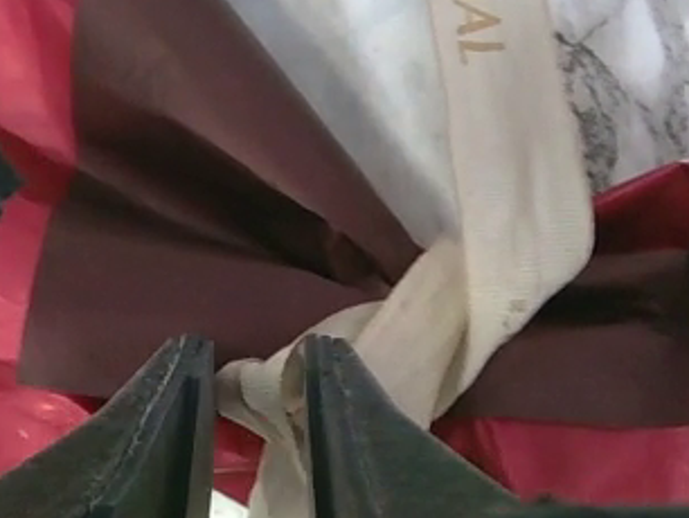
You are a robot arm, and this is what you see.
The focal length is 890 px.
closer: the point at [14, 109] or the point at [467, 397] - The point at [467, 397]
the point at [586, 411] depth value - 16 cm
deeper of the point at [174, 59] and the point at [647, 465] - The point at [174, 59]
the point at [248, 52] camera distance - 19 cm
